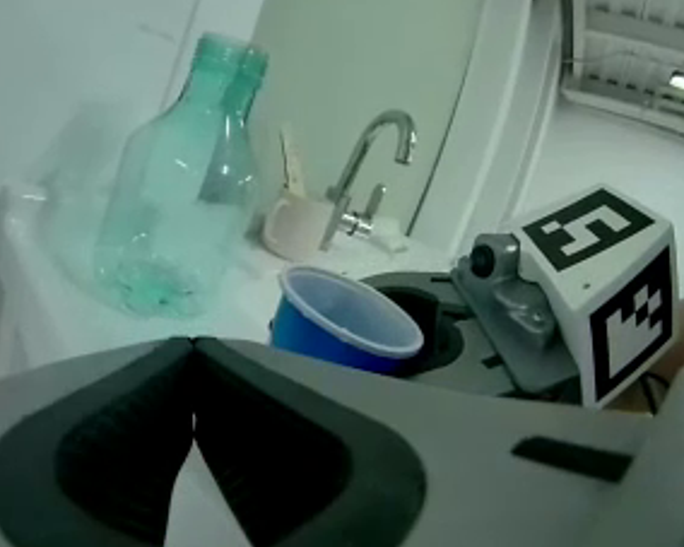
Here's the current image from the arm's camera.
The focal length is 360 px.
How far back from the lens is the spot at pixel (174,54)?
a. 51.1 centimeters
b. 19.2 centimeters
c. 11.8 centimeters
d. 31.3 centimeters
d
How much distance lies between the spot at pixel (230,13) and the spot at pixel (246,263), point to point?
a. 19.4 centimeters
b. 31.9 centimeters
b
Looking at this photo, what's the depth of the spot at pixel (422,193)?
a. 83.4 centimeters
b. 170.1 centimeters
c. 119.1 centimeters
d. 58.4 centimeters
b
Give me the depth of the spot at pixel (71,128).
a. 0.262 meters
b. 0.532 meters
a
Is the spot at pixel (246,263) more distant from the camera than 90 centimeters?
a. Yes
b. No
b
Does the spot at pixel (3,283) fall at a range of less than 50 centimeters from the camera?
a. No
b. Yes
b
